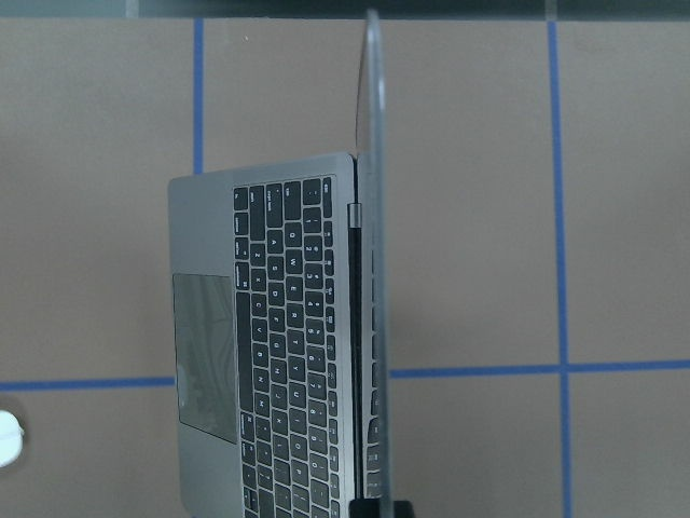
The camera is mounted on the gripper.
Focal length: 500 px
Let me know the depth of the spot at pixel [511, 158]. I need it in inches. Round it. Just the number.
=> 22
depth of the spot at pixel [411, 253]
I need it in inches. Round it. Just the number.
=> 22
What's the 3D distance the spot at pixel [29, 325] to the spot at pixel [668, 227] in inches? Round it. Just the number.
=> 28
